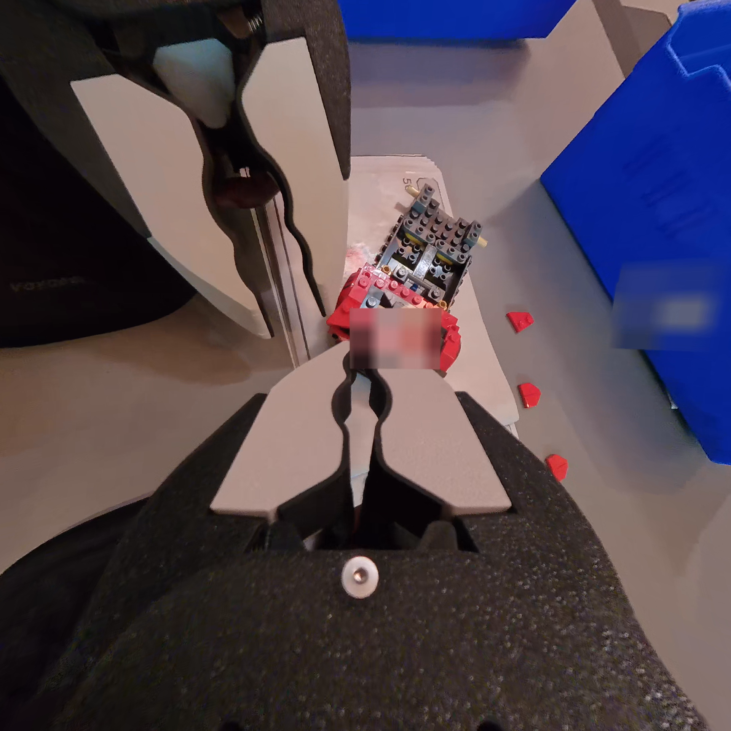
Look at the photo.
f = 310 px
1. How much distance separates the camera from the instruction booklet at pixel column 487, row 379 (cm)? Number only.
20.1
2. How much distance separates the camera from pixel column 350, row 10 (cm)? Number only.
19.8
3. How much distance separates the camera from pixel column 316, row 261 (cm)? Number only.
12.3
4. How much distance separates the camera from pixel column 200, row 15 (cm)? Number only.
8.9
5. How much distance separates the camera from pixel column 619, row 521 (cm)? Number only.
21.5
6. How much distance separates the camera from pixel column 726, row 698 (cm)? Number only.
21.6
